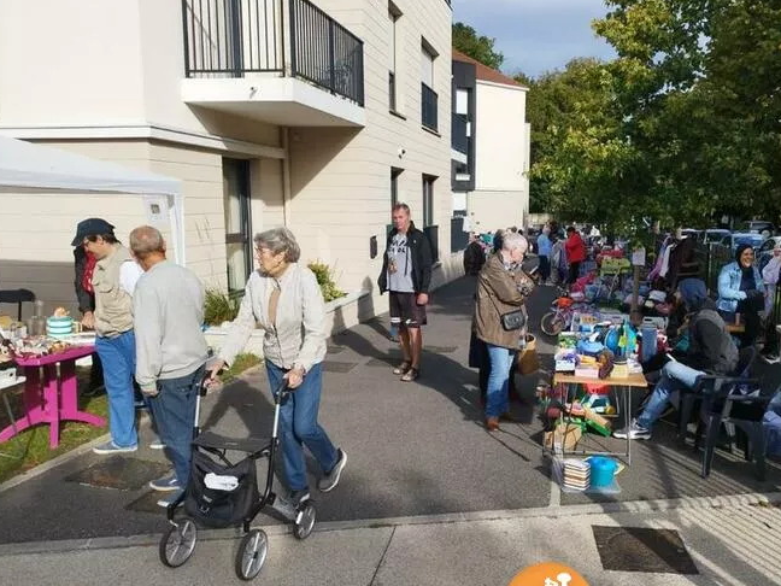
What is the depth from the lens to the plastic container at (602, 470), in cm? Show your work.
Edges: (602, 456), (602, 488)
Physical size across the view ≈ 23.1 cm
Size in the image = 488 − 456 = 32 px
Focal length ≈ 710 px
Depth = focal length × physical size / size in the image = 710 × 23.1 / 32 = 512.5 cm
